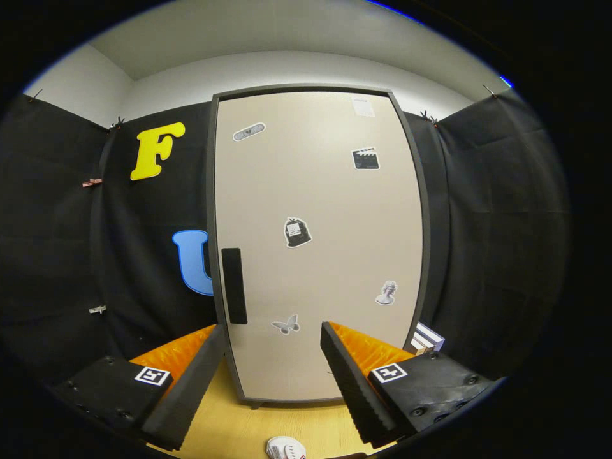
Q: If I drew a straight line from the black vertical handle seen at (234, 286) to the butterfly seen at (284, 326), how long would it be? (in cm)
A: 12 centimetres
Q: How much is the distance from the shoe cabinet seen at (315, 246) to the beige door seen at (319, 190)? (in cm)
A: 10 centimetres
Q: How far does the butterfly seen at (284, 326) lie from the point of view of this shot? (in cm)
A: 33 centimetres
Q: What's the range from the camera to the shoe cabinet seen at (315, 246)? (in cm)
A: 33 centimetres
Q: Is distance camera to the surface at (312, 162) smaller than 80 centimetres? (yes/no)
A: yes
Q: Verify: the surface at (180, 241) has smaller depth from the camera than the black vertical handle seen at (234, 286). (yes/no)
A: no
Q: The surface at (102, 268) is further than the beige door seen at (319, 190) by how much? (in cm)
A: 28 centimetres
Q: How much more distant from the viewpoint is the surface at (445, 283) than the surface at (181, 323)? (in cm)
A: 21 centimetres
